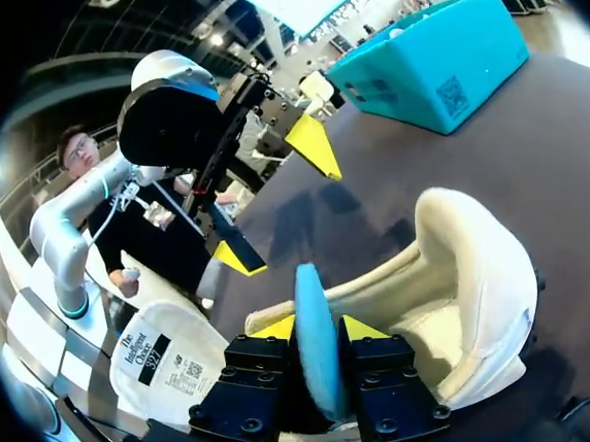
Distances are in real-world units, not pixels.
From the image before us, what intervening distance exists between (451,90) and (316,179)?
12.95 inches

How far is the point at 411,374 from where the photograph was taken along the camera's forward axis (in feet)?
0.18

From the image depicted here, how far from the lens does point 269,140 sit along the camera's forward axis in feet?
8.19

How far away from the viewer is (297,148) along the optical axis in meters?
0.12

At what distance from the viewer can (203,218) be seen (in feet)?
0.57

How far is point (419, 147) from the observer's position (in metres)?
0.25

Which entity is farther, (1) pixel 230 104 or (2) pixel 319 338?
(1) pixel 230 104

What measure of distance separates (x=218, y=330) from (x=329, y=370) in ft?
1.48

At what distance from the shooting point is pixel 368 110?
443 mm

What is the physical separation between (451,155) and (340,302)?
21.7 centimetres

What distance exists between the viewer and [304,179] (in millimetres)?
523

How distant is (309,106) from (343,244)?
275.1 cm

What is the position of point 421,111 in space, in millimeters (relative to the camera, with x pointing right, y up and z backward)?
(162, 151, -228)

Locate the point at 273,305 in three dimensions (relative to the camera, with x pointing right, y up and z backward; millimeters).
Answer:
(-34, -128, -313)

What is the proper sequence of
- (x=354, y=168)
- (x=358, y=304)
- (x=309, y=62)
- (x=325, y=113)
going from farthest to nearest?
(x=309, y=62)
(x=325, y=113)
(x=354, y=168)
(x=358, y=304)

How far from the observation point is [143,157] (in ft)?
0.44

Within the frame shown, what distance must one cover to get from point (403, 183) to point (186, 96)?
243 mm

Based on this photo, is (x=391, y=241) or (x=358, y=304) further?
(x=391, y=241)

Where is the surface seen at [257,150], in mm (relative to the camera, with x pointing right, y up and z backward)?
(-494, 898, -2665)

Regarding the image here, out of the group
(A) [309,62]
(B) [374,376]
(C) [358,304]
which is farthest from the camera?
(A) [309,62]

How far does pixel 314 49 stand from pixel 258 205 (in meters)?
6.53

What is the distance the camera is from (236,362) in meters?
0.07
